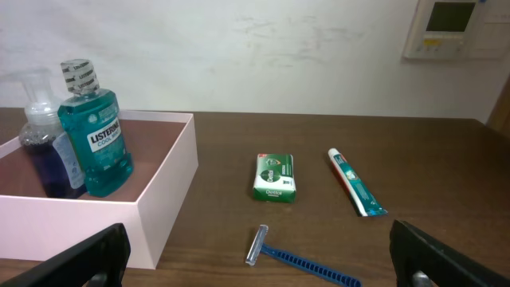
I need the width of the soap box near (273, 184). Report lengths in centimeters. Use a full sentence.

To grasp the soap box near (273, 184), the gripper must open about 5.3 centimeters.

